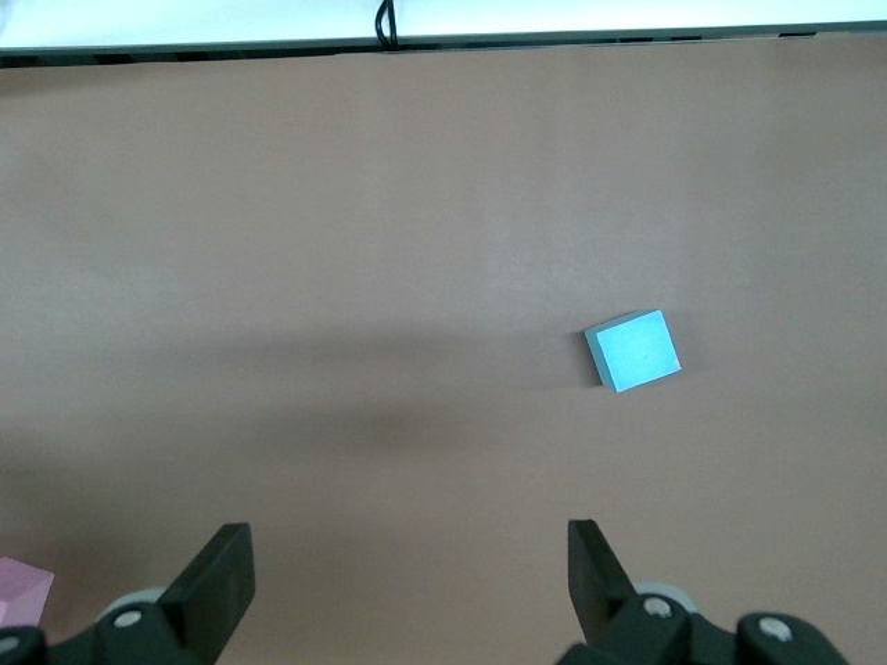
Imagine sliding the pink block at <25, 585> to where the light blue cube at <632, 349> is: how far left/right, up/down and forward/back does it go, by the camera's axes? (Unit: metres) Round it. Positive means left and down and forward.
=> [-0.61, -0.25, -0.07]
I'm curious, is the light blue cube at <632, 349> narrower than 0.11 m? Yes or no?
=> Yes
